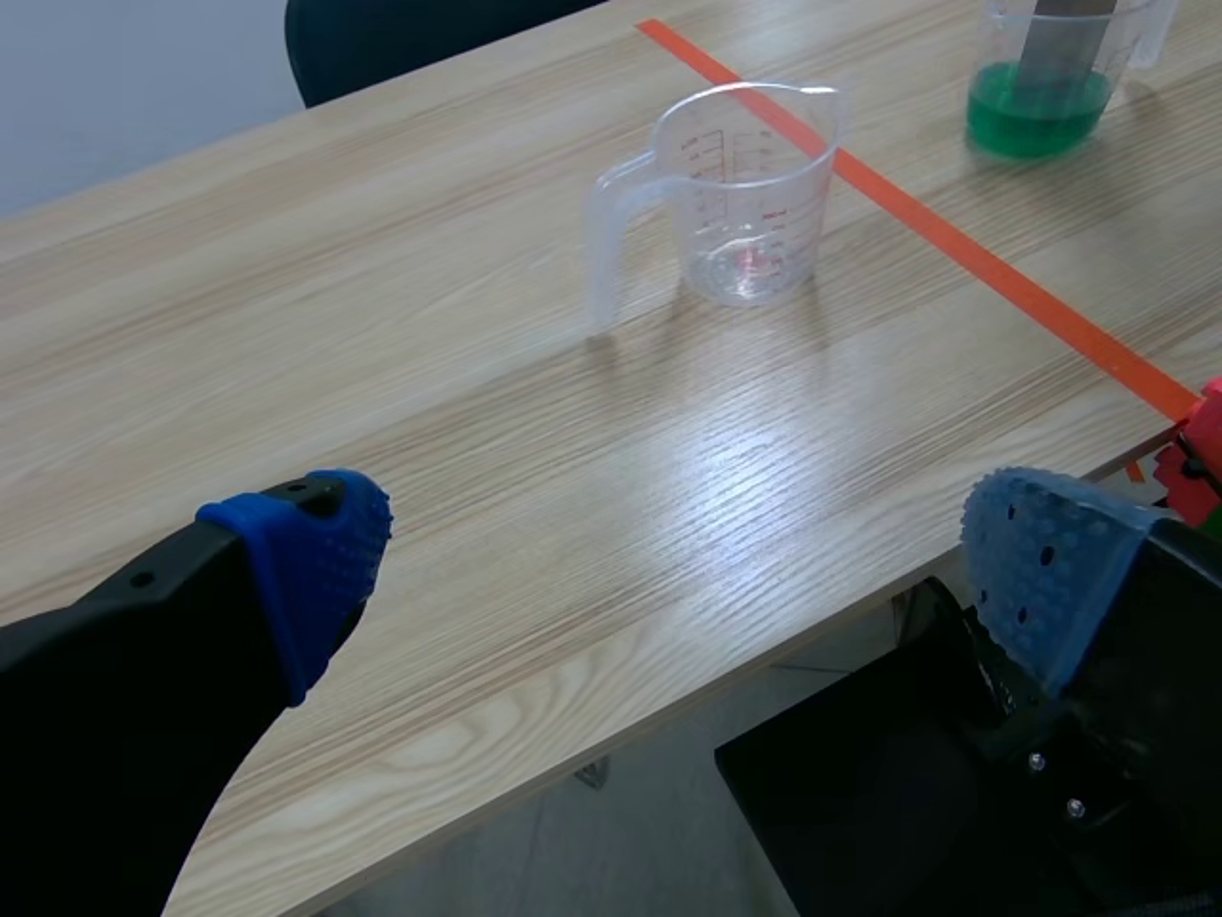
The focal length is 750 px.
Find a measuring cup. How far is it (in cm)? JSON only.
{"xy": [736, 163], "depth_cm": 41.0}
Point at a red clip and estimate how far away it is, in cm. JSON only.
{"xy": [1190, 463], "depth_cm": 31.6}
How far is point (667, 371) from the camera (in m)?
0.39
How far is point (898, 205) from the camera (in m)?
0.45
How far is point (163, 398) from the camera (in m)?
0.43
